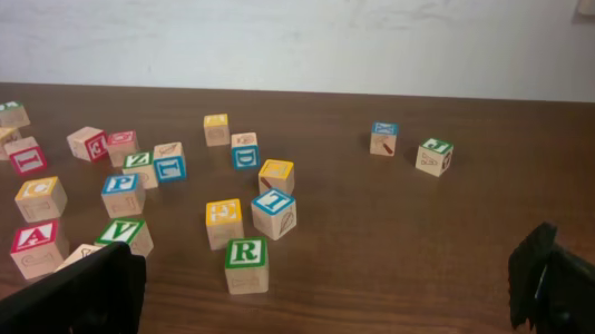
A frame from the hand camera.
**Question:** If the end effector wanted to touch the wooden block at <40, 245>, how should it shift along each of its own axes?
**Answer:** left by 21.8 cm / down by 13.1 cm / forward by 15.0 cm

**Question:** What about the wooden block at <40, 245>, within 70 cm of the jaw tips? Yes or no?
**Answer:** yes

